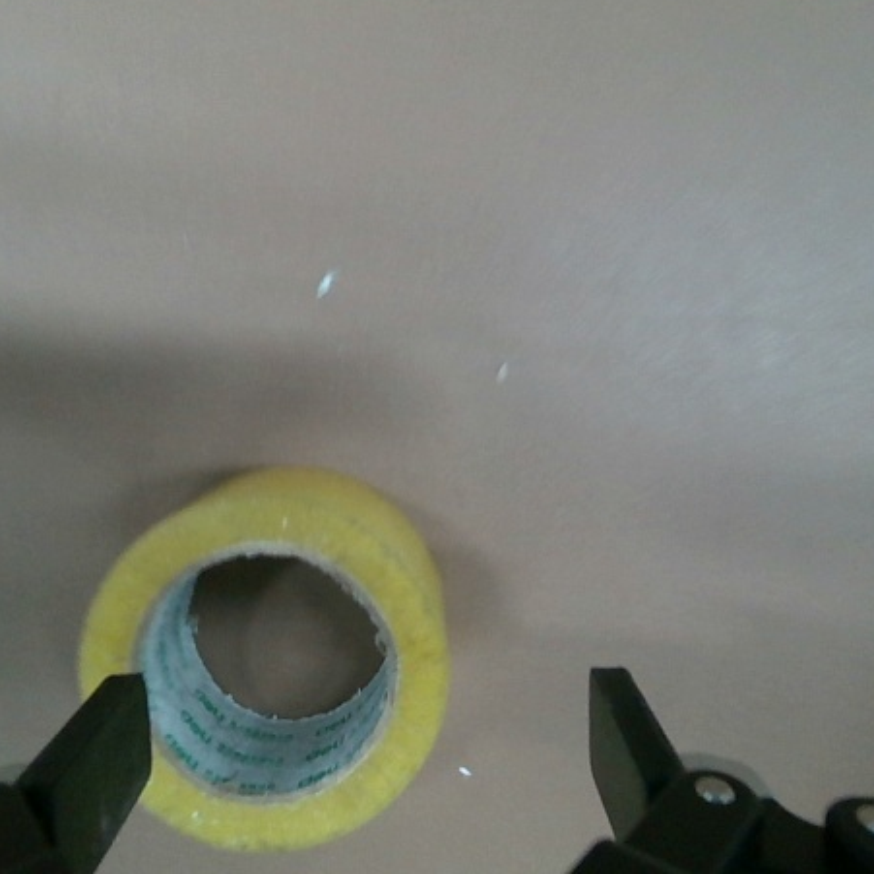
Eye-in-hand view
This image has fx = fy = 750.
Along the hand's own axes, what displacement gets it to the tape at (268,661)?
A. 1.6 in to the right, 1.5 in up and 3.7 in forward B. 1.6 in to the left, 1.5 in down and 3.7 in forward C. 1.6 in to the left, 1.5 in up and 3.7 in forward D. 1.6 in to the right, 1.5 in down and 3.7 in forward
B
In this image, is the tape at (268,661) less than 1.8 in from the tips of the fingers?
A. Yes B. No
B
